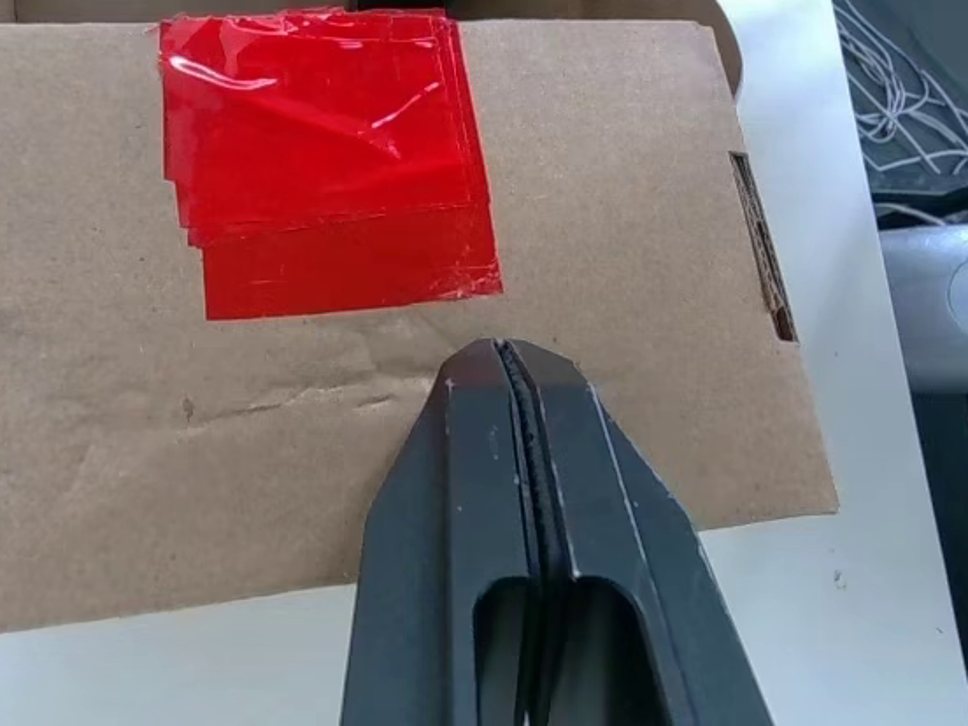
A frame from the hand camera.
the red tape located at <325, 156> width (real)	1.9 in
